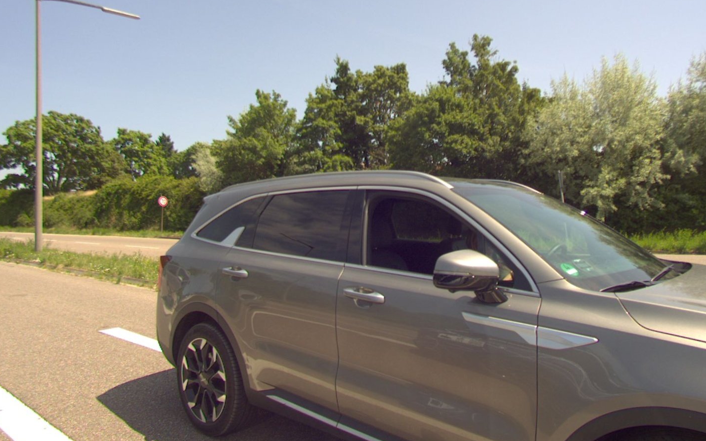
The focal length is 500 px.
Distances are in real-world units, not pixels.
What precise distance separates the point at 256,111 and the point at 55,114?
4347 centimetres

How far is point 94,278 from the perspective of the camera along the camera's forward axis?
476 inches

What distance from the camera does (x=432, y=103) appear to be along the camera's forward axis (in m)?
22.9

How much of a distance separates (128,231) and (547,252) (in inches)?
1641

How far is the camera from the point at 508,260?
3.21 m

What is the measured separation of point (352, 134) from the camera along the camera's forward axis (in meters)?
29.7

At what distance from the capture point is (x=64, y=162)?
64.2 metres

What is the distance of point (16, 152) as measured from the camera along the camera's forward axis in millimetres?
56678

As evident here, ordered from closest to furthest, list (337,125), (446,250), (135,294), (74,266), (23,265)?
(446,250) → (135,294) → (74,266) → (23,265) → (337,125)

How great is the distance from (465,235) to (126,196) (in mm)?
44579

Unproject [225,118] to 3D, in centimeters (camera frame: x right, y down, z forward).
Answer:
(-757, -594, 2967)

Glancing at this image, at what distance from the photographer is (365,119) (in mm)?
33896

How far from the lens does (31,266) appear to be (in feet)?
49.7

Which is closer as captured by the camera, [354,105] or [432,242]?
[432,242]

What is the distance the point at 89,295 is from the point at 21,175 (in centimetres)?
6274

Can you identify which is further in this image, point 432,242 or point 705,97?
point 705,97

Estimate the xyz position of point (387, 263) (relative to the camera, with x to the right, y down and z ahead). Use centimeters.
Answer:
(30, 35, 421)

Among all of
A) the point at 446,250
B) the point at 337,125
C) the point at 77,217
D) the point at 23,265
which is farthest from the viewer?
the point at 77,217

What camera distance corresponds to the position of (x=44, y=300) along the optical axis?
906 cm

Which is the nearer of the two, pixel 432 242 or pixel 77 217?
pixel 432 242

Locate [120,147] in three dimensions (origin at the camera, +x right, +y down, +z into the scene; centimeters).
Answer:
(-3743, -1154, 8091)

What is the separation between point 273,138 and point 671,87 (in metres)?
22.9

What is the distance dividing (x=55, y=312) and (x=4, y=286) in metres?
4.45
